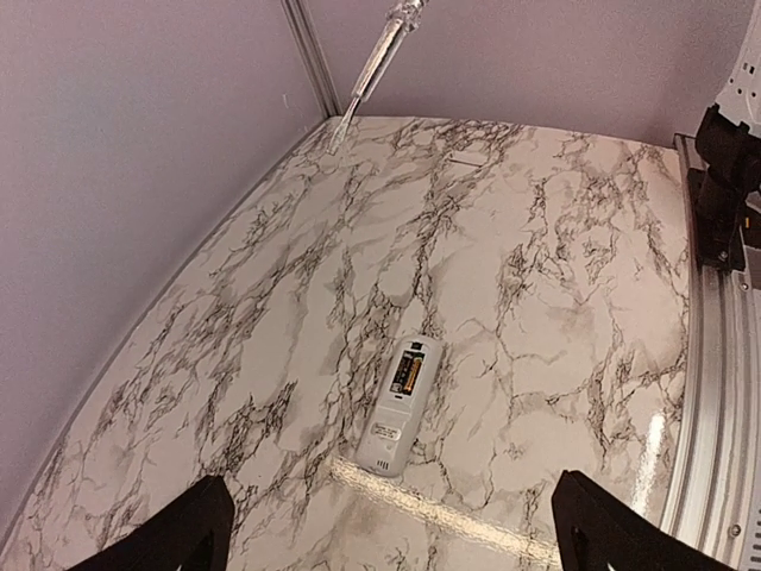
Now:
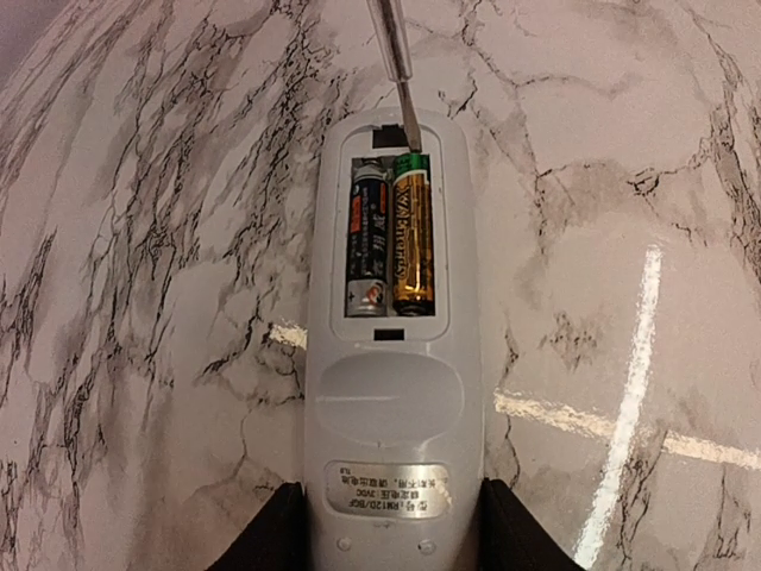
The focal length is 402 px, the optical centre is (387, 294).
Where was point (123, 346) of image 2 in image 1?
[347, 440]
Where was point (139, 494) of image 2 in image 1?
[348, 496]
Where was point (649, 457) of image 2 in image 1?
[537, 491]
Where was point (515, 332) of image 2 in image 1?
[495, 448]
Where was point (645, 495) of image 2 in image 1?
[535, 503]
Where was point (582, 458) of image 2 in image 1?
[513, 488]
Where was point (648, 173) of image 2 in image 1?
[555, 396]
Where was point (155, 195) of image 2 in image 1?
[363, 381]
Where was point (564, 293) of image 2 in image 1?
[513, 437]
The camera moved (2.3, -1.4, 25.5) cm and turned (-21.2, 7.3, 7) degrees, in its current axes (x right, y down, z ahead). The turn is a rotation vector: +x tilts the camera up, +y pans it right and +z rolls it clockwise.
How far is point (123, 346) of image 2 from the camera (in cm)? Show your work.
Match in image 1: (347, 440)
Lens distortion: too large to triangulate
Depth by eye ≈ 13.0 cm
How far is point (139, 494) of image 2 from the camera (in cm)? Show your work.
Match in image 1: (348, 496)
Lens distortion: too large to triangulate
Depth by eye ≈ 11.2 cm
